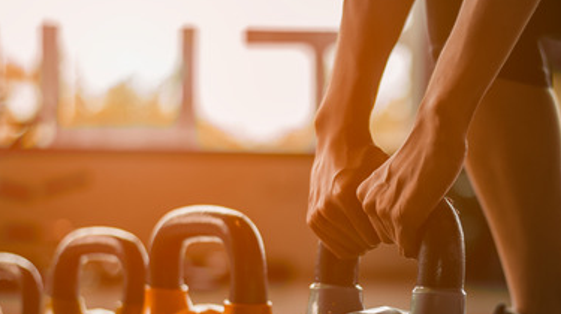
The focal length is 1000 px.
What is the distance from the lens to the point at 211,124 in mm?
4238

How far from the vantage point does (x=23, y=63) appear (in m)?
4.07

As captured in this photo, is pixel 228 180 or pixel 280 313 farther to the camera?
pixel 228 180

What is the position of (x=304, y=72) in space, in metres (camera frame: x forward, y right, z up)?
(4.08, 0.10, 0.34)

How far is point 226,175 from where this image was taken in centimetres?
430

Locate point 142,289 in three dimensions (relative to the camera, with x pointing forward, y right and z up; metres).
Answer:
(1.23, -0.16, -0.16)

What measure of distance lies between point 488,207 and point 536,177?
0.22 ft

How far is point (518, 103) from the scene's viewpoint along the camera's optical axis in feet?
3.65

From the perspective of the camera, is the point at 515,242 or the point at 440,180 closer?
the point at 440,180

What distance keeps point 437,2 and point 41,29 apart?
10.1ft

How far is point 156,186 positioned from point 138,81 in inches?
18.1

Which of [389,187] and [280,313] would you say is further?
[280,313]

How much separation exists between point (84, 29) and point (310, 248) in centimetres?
130

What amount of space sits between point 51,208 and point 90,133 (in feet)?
1.14

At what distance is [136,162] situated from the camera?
426 centimetres

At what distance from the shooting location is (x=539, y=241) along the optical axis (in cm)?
109

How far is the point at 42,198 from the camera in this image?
3506 mm

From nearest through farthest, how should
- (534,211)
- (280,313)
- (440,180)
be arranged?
(440,180) < (534,211) < (280,313)

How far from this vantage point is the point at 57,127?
14.1 ft

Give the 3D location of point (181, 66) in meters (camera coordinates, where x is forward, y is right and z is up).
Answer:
(4.10, -0.39, 0.36)

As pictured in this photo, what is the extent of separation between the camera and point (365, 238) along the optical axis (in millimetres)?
843

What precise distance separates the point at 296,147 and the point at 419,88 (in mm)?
586

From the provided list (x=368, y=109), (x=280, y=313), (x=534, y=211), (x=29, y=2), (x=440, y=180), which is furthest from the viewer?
(x=29, y=2)
